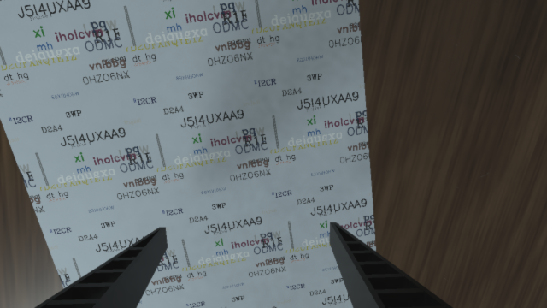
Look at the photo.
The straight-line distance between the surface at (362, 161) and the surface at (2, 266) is 23.9 centimetres.
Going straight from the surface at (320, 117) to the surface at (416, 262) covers 12.6 centimetres.
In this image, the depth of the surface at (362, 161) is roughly 19.1 centimetres.
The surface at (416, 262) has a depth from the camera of 21.2 centimetres.
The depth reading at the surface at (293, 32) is 16.9 centimetres.
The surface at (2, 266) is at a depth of 19.0 centimetres.
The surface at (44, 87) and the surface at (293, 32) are 14.3 centimetres apart.
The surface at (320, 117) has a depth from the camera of 18.2 centimetres.
